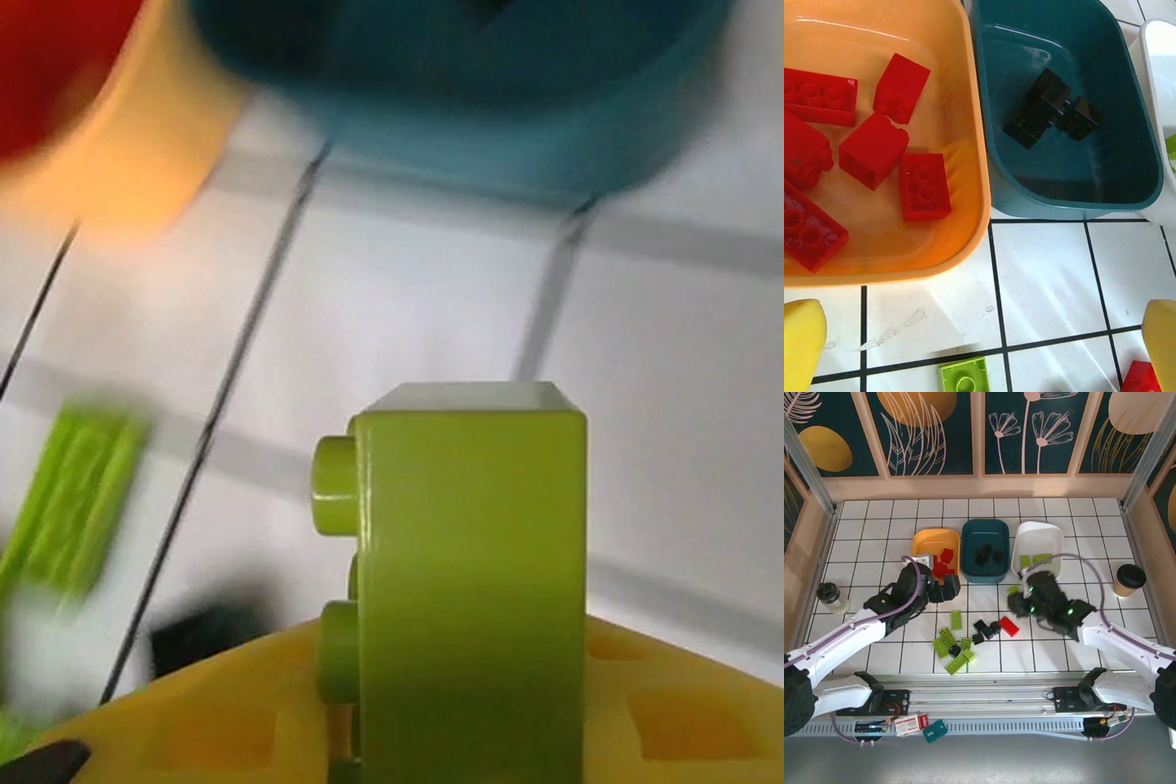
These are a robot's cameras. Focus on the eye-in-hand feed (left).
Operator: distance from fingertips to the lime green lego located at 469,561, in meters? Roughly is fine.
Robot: The separation between the fingertips and the lime green lego located at 469,561 measures 0.03 m.
